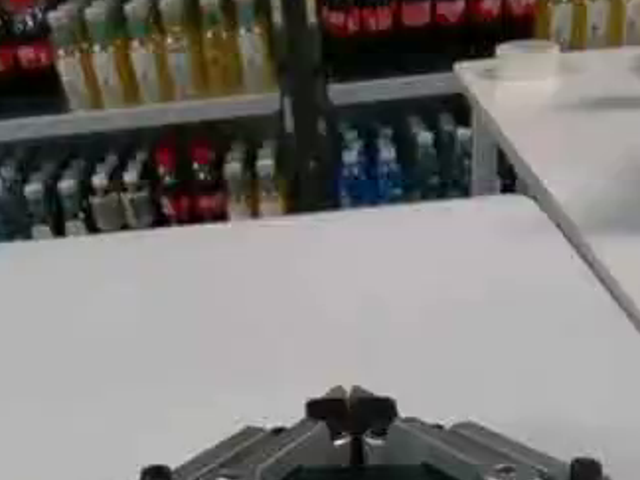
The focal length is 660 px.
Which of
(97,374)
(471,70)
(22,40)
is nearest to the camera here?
(97,374)

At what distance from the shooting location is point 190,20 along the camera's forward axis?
133.9 centimetres

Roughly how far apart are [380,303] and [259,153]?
1.039 meters

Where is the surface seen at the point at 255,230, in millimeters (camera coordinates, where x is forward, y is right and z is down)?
(631, -61, -9)

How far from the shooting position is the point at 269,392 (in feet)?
1.351

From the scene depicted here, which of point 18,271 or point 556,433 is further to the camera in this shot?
point 18,271

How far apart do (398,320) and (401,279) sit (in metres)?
0.059

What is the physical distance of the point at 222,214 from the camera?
145.0cm

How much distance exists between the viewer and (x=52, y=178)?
4.932ft

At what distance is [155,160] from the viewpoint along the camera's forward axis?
146.0 centimetres

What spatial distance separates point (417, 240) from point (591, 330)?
0.183 m

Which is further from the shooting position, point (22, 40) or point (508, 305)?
point (22, 40)

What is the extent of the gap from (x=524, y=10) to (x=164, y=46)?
28.41 inches

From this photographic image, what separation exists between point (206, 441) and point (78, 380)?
119mm

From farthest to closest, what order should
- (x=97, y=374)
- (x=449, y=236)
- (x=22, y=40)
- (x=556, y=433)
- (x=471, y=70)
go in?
(x=22, y=40)
(x=471, y=70)
(x=449, y=236)
(x=97, y=374)
(x=556, y=433)

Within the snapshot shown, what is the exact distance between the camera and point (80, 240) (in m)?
0.642

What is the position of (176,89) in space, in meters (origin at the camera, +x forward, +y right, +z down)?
(1.358, -0.292, -0.305)

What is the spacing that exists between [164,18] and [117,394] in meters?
1.048

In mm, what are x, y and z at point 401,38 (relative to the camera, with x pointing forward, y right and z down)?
(1346, 167, -408)

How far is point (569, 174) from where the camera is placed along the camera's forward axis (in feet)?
2.261

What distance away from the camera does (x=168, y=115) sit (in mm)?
1345

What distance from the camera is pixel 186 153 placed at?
146.2 cm

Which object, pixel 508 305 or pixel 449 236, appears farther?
pixel 449 236
